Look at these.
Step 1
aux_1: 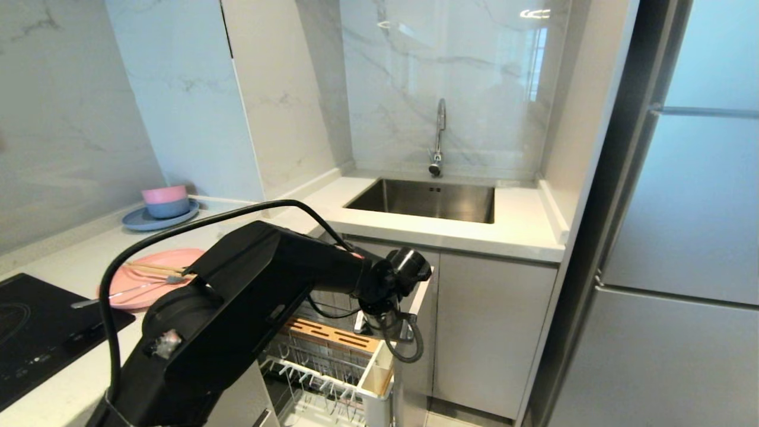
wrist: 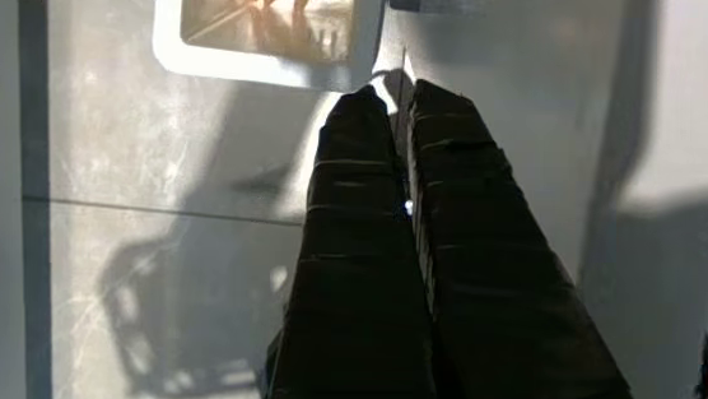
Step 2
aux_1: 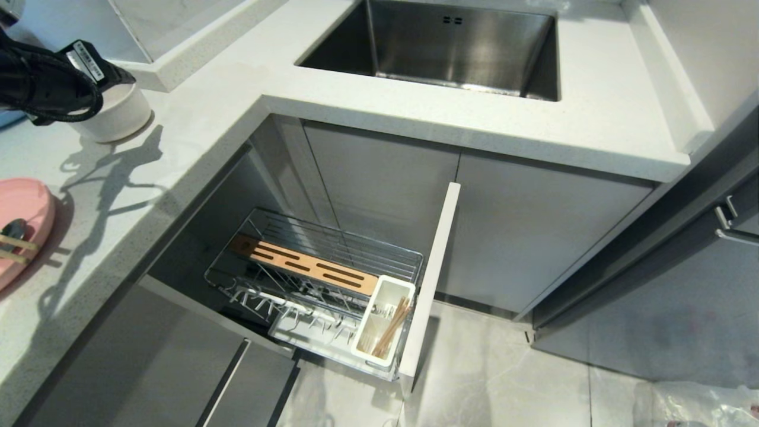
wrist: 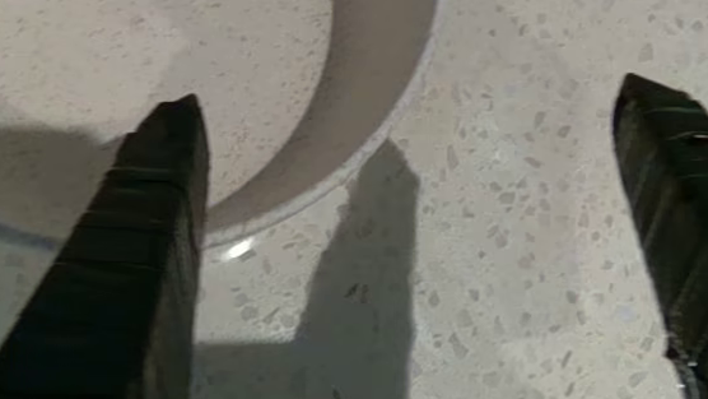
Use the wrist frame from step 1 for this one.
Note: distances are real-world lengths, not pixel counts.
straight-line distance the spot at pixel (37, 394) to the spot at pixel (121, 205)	268 millimeters
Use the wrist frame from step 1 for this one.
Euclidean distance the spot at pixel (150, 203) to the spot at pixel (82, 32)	201 millimeters
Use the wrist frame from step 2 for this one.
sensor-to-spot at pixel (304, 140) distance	181 millimeters
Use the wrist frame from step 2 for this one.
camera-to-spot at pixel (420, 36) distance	154 millimeters
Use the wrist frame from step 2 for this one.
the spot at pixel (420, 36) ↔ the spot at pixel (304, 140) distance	40 millimeters
